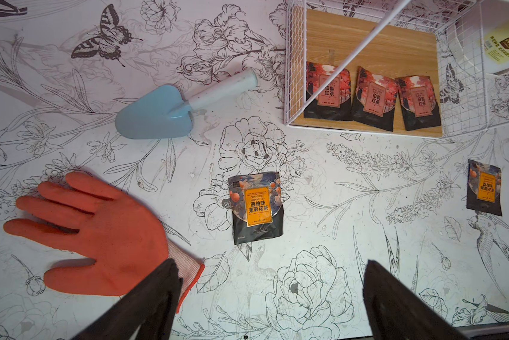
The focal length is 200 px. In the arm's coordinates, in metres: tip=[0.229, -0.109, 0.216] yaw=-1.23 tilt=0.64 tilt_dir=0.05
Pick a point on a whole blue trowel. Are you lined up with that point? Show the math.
Whole blue trowel: at (157, 117)
Where the gripper would land, going straight down: (243, 216)
Gap right in the image ~ -0.122 m
Gap up in the image ~ 0.130 m
Image right, in the arm's axes = (cos(yaw), sin(yaw)) = (cos(-1.23), sin(-1.23)) = (0.334, -0.942)
Image up, in the arm's axes = (-sin(yaw), cos(yaw)) = (0.942, 0.334)
Move = gap right * image right + gap up * image up = -0.122 * (0.334, -0.942) + 0.130 * (0.942, 0.334) = (0.082, 0.158) m
Goal = tip + move = (0.229, -0.109) + (0.082, 0.158) = (0.311, 0.049) m
Distance to move = sqrt(0.082**2 + 0.158**2) = 0.178 m
Lined up (within 0.02 m)? 0.178 >= 0.02, so no
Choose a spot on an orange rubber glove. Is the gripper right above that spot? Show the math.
Orange rubber glove: at (122, 237)
Where the gripper would land, going straight down: (243, 216)
Gap right in the image ~ -0.153 m
Gap up in the image ~ -0.021 m
Image right, in the arm's axes = (cos(yaw), sin(yaw)) = (cos(-1.23), sin(-1.23)) = (0.334, -0.942)
Image up, in the arm's axes = (-sin(yaw), cos(yaw)) = (0.942, 0.334)
Move = gap right * image right + gap up * image up = -0.153 * (0.334, -0.942) + (-0.021) * (0.942, 0.334) = (-0.071, 0.137) m
Goal = tip + move = (0.229, -0.109) + (-0.071, 0.137) = (0.158, 0.028) m
Distance to move = sqrt((-0.071)**2 + 0.137**2) = 0.154 m
Lined up (within 0.02 m)? 0.154 >= 0.02, so no
